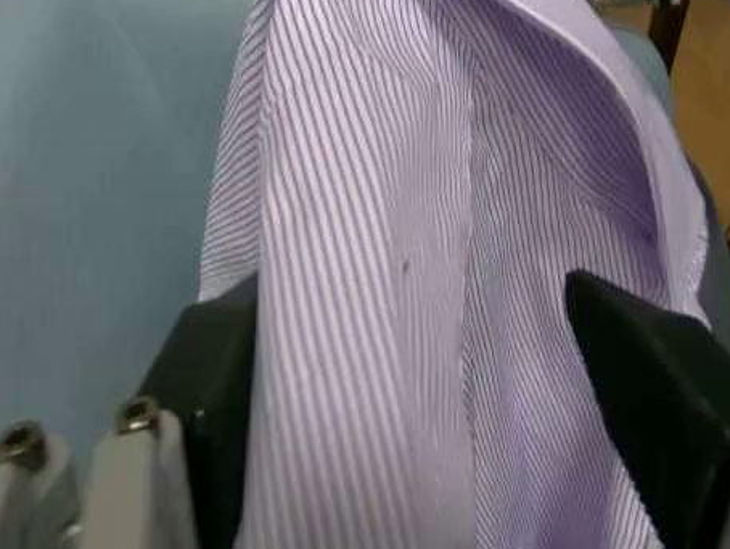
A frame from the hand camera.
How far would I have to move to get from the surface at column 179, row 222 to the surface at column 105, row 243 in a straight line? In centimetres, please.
10.9 cm
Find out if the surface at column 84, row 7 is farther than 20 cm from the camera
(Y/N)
Y
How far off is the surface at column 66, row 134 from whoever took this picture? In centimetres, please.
49.8 cm
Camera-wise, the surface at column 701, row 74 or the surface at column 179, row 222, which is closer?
the surface at column 179, row 222
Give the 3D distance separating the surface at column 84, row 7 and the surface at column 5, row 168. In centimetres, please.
16.0 cm
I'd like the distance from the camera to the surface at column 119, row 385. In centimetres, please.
52.9 cm
